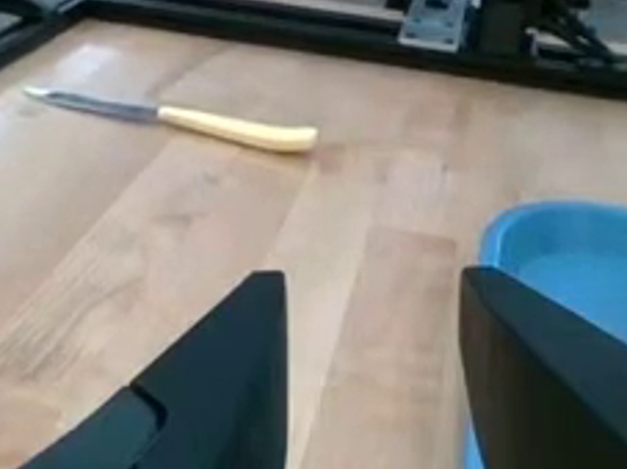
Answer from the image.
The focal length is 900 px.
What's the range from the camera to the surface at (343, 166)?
578 mm
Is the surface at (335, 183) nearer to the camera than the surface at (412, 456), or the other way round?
the surface at (412, 456)
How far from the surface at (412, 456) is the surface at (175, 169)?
262 mm
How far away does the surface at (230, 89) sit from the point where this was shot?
679 mm
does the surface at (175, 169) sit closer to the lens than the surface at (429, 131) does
yes
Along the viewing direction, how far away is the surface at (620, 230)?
504 mm
